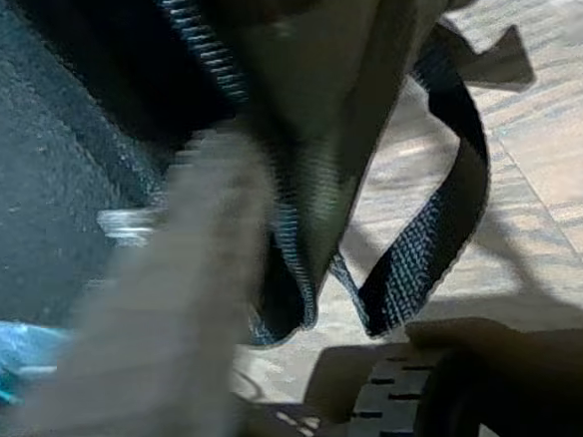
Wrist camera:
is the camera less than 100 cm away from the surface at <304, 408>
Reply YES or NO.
YES
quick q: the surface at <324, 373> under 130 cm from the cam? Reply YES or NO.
YES
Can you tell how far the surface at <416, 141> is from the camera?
roughly 31.8 cm
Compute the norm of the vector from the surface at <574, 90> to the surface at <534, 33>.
roughly 3.5 cm
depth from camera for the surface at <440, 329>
roughly 47.1 cm
